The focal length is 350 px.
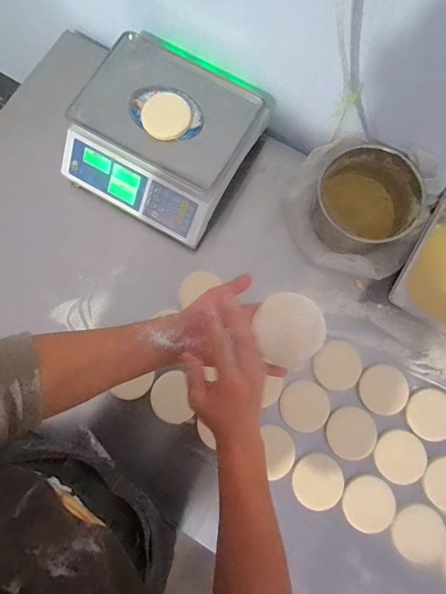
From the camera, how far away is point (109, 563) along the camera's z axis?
0.974 feet

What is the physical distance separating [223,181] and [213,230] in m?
0.195

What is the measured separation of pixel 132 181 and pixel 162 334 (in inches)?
15.86

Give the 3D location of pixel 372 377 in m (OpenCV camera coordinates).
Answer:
(0.296, 0.160, 0.696)

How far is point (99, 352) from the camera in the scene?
41.7 cm

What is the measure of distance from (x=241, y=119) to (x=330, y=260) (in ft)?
1.069

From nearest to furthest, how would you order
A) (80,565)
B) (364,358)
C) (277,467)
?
(80,565)
(277,467)
(364,358)

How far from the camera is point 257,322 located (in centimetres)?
48.0

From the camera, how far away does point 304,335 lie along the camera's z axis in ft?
1.524

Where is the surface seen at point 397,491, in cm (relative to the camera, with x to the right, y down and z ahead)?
(33.6, 37.6, 68.0)

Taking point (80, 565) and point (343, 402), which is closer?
point (80, 565)

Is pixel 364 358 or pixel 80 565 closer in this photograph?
pixel 80 565

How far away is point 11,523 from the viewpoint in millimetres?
250

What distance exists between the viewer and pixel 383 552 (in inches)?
26.71

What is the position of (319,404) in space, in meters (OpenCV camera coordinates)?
(0.186, 0.209, 0.683)

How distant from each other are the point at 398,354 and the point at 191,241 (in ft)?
1.585

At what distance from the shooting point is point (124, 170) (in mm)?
713

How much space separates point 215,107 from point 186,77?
0.291 ft

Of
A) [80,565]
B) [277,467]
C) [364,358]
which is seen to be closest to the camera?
[80,565]

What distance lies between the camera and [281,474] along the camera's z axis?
663 millimetres

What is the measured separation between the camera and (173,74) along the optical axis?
0.703m

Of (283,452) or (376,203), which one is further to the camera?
(376,203)

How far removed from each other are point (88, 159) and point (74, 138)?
0.150 ft
